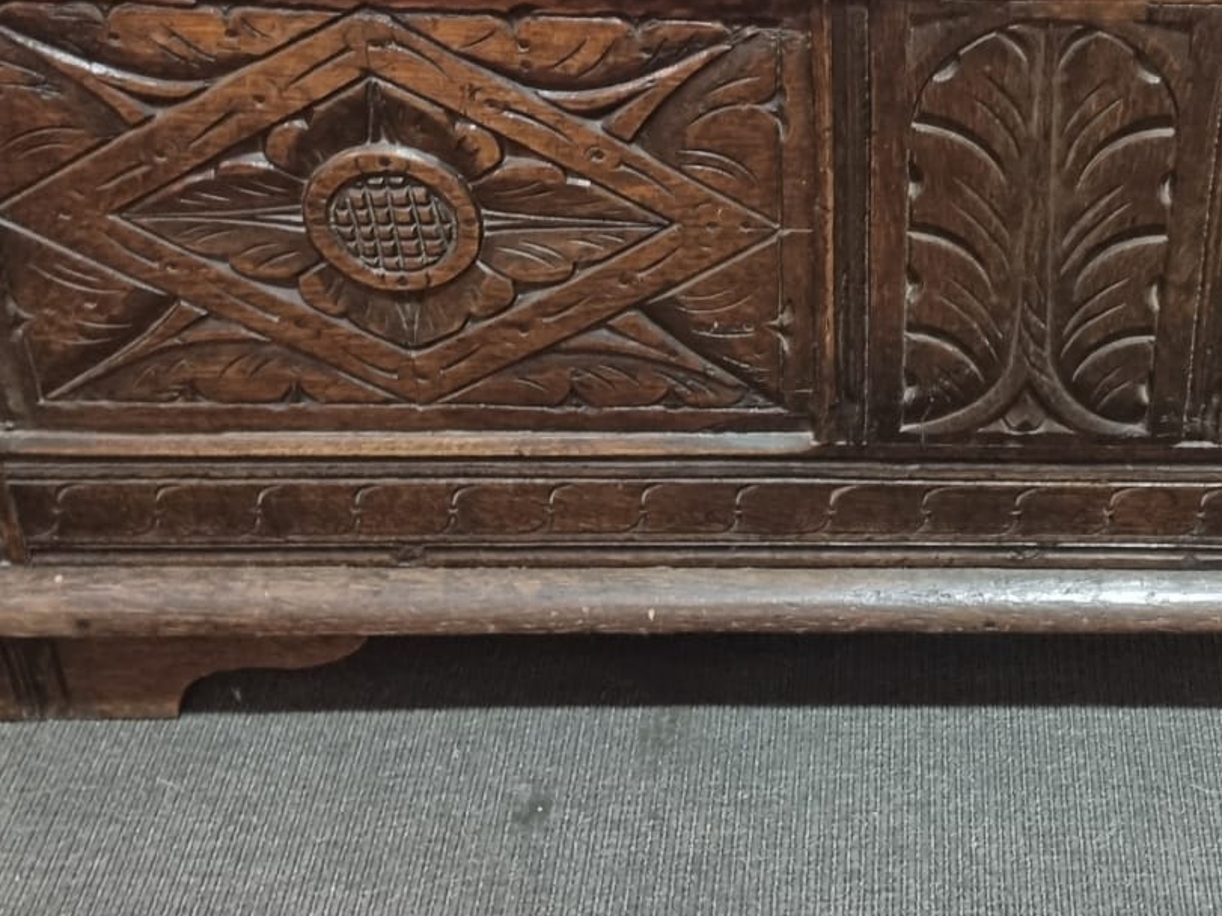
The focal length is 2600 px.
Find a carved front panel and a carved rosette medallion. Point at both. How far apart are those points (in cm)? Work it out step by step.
Carved front panel: at (377, 204), depth ≈ 121.9 cm
Carved rosette medallion: at (392, 219), depth ≈ 122.3 cm
Difference across the image ≈ 0.9 cm
Depth difference = 122.3 - 121.9 = 0.4 cm
Distance = √(difference across the image² + depth difference²) = √(0.9² + 0.4²) = 1.0 cm
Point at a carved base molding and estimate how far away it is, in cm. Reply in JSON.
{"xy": [350, 601], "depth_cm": 130.6}
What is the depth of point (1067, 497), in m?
1.32
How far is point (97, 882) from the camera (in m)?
1.28
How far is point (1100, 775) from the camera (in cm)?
135.9
